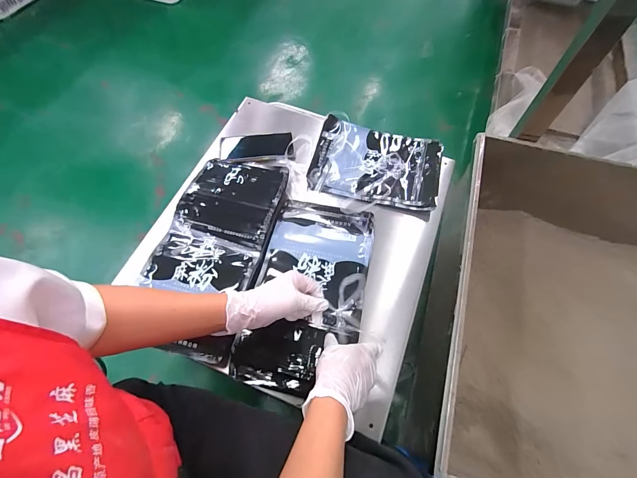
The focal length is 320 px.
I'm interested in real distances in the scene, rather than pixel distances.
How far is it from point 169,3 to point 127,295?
2086 millimetres

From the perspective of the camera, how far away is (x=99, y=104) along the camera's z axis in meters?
1.467

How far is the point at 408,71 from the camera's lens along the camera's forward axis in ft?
5.170

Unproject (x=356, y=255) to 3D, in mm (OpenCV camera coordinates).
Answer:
(68, 30, 561)

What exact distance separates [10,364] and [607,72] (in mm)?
1996

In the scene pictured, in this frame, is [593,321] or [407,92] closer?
[593,321]

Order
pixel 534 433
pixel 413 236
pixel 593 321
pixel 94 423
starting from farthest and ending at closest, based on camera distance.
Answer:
1. pixel 593 321
2. pixel 534 433
3. pixel 413 236
4. pixel 94 423

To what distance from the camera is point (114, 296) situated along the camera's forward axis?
13.96 inches

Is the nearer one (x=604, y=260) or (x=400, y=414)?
(x=400, y=414)

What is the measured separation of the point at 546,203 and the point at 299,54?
109.2 cm

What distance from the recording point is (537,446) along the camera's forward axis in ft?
2.389

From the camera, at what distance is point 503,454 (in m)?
0.719

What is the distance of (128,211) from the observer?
1.064m

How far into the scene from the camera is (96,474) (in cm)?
17.1

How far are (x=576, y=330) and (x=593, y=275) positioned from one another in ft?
0.577

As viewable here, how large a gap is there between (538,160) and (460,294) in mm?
513

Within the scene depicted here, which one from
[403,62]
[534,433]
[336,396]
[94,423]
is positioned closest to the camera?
[94,423]

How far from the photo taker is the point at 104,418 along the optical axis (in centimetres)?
19.6

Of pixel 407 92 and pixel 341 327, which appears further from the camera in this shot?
pixel 407 92

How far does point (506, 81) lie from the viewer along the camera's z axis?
1176 millimetres

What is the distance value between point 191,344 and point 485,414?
700 millimetres

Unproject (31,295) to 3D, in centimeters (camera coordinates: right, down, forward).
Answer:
(-22.9, 4.5, 25.2)

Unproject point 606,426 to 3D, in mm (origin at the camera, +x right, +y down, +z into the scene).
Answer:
(675, 439, 740)
